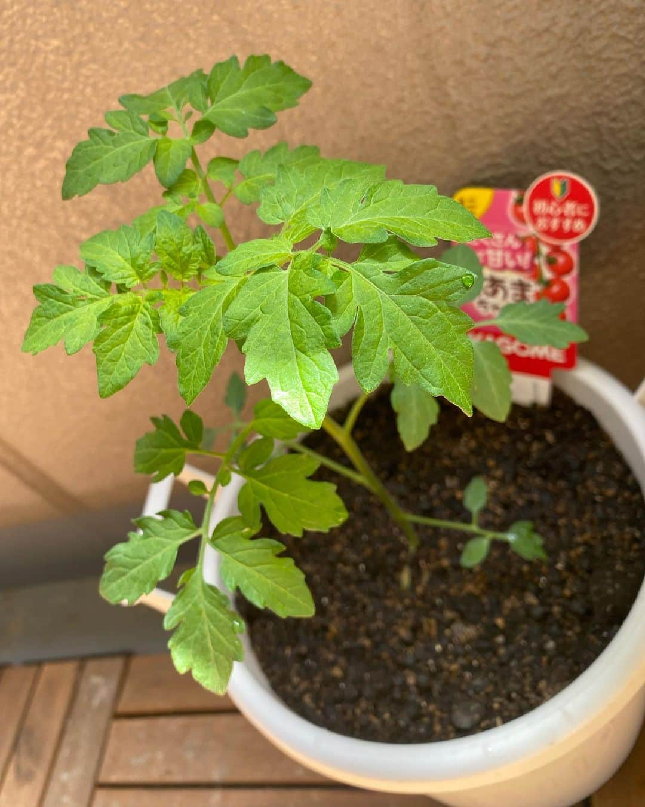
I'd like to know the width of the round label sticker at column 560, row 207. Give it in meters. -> 0.04 meters
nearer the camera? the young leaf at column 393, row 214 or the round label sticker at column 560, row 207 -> the young leaf
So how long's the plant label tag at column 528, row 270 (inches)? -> 5 inches
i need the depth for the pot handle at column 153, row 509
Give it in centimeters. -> 67 centimeters
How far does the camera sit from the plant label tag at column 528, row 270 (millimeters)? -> 641 millimeters
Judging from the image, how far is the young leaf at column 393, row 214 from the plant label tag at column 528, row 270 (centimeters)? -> 19 centimeters
